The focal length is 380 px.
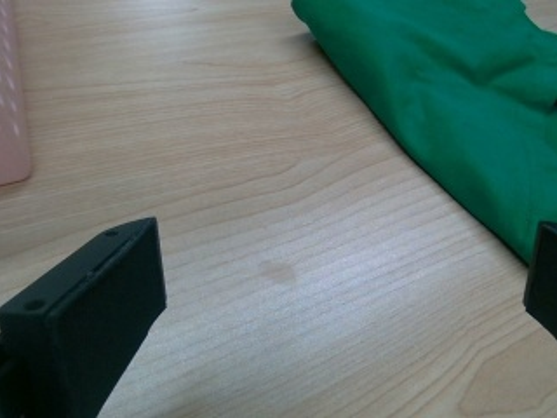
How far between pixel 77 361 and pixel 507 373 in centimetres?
15.4

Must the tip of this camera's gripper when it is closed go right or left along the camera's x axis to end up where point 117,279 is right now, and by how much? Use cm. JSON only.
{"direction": "left", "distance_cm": 5.0}

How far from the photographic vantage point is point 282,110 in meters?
0.22

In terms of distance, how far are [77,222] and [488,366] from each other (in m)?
0.18

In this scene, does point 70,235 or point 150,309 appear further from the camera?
point 70,235

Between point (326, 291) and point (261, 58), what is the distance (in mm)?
161

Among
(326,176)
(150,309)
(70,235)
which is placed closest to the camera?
(150,309)

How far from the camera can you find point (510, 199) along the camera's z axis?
18.2 cm

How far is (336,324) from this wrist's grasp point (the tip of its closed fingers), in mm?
55

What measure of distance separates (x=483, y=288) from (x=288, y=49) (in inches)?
7.47

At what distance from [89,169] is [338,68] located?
156 mm

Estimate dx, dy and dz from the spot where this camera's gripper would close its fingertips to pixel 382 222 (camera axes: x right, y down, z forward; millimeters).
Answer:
(31, 0, 69)

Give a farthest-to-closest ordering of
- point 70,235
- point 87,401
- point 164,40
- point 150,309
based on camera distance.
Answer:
1. point 164,40
2. point 70,235
3. point 150,309
4. point 87,401

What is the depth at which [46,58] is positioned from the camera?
22.2 cm

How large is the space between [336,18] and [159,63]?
11.2 centimetres

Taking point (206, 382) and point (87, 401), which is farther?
point (206, 382)

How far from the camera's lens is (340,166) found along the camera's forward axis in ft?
0.65

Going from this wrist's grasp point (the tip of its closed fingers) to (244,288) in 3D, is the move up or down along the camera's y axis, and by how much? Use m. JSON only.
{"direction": "down", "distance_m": 0.026}

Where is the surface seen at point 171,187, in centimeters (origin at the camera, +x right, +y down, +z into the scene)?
(-4.9, -1.0, 18.0)

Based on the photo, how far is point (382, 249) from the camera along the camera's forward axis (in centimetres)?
17.1

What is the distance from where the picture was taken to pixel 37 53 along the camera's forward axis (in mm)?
223

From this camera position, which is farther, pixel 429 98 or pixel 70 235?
pixel 429 98

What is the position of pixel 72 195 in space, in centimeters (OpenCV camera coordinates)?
(-9.0, -0.6, 17.2)

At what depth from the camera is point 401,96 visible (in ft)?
0.71

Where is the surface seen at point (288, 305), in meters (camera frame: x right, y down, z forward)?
(0.004, 0.039, 0.152)

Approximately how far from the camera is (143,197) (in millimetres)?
175

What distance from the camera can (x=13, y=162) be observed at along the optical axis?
0.16 metres
